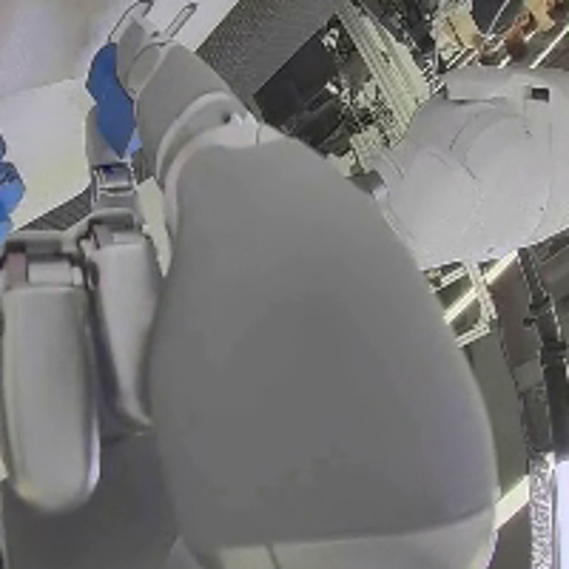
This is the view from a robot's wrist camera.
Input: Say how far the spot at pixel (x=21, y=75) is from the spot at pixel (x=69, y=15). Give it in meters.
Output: about 0.026 meters
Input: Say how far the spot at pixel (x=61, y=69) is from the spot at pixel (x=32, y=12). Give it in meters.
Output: about 0.037 meters
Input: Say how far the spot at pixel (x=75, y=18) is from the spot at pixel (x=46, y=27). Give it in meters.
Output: about 0.011 meters
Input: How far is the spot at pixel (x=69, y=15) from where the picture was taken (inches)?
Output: about 3.8 inches
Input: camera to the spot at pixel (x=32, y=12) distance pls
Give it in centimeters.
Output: about 8.2 centimeters
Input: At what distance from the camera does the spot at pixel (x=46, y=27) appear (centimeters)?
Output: about 9.3 centimeters
